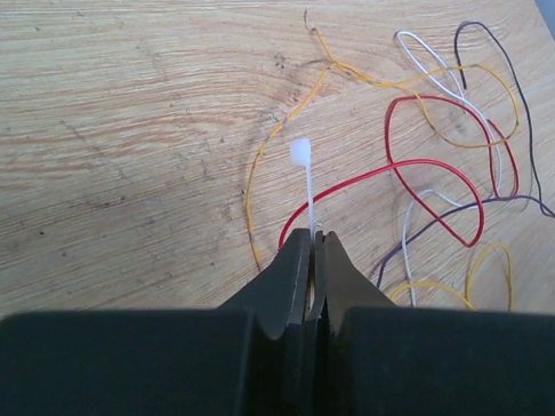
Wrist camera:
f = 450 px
Operator: Range to the spot at pixel (433, 117), in m?
Robot: I'd say 0.314 metres.
Operator: Give me the range from the camera to the spot at pixel (122, 127). Measure in m.
Robot: About 0.182 metres from the camera.
Operator: Which has more distance from the camera: the spot at pixel (224, 207) or the spot at pixel (350, 164)?
Robot: The spot at pixel (350, 164) sits farther back.
Operator: What's the camera depth reading for the spot at pixel (96, 303), in m?
Robot: 0.161 metres.
Operator: Distance of the spot at pixel (474, 82) from the lens, in m?
Robot: It's 0.364 metres away.
Operator: need distance the spot at pixel (350, 164) to the spot at pixel (96, 303)
Measure in m.
Robot: 0.149 metres or so.
Operator: what depth is the spot at pixel (315, 109) at
Measure in m.
Robot: About 0.247 metres from the camera.
Operator: I'd like to know the distance between the spot at pixel (474, 82) and the spot at pixel (315, 109). Measure in m.
Robot: I get 0.194 metres.
